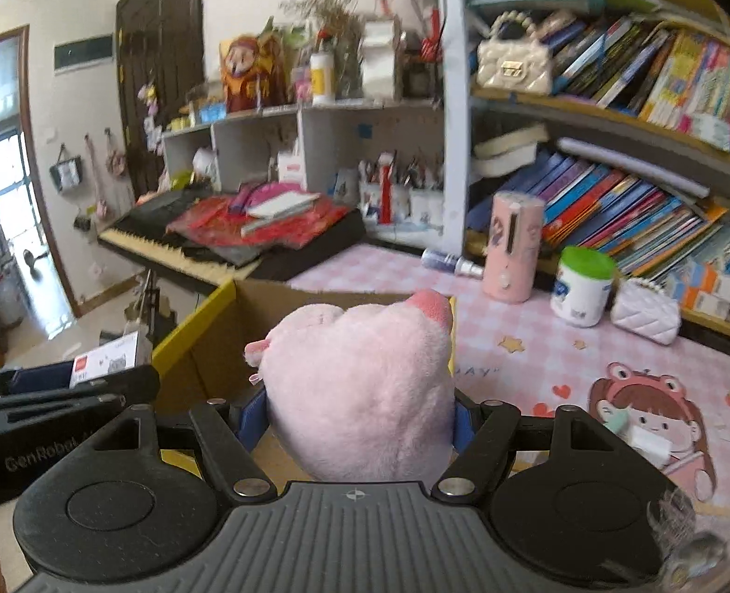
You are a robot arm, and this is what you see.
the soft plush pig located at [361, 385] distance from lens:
99 millimetres.
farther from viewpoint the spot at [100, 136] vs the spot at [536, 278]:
The spot at [100, 136].
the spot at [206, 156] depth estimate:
1171 millimetres.
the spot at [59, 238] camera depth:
1664 millimetres.
